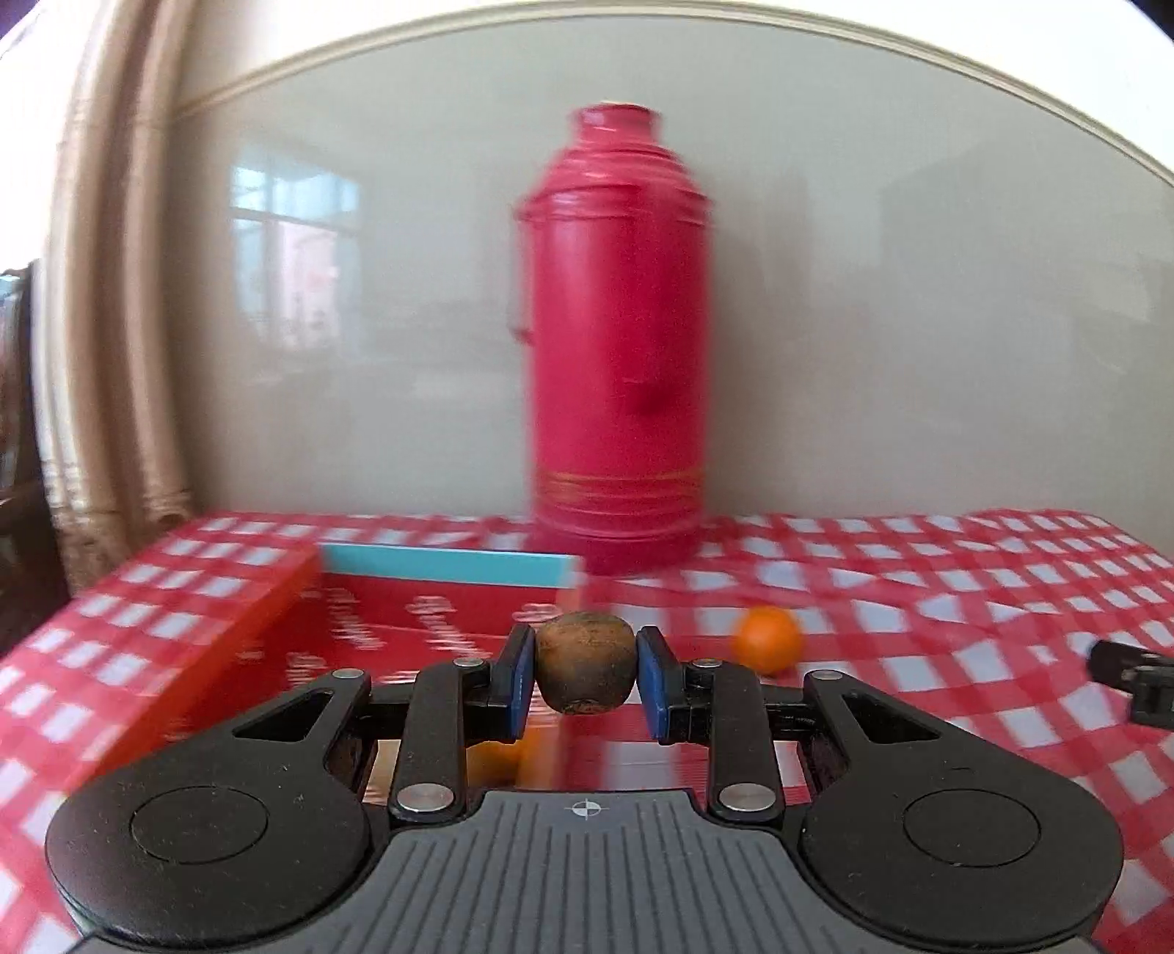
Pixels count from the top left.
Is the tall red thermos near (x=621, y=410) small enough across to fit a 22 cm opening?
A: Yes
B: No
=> A: Yes
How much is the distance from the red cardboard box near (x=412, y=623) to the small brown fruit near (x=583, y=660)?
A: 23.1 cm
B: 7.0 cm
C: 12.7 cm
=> A: 23.1 cm
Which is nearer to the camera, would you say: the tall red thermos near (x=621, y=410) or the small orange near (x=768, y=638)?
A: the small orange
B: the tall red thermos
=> A: the small orange
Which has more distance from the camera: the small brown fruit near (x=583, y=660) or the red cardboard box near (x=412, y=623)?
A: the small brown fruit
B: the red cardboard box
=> B: the red cardboard box
